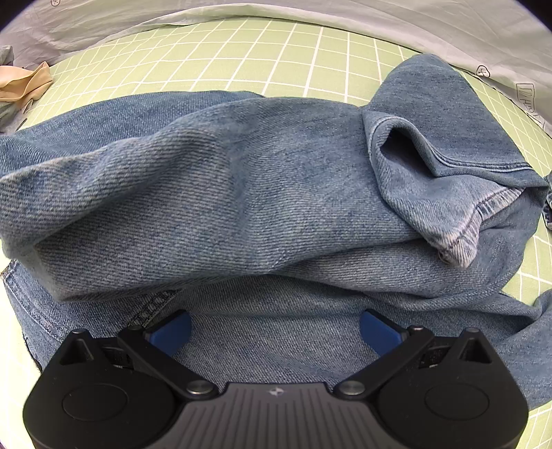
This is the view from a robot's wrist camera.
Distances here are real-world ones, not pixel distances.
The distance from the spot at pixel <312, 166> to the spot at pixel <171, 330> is 9.8cm.
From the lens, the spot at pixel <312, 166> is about 11.3cm away.
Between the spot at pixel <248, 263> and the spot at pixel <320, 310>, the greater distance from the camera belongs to the spot at pixel <320, 310>.
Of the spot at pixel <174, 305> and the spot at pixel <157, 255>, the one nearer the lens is the spot at pixel <157, 255>.
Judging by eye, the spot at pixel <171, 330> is 10.7cm from the camera.
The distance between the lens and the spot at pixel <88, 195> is 6.8cm.
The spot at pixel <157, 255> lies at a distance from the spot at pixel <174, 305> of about 4.1cm.
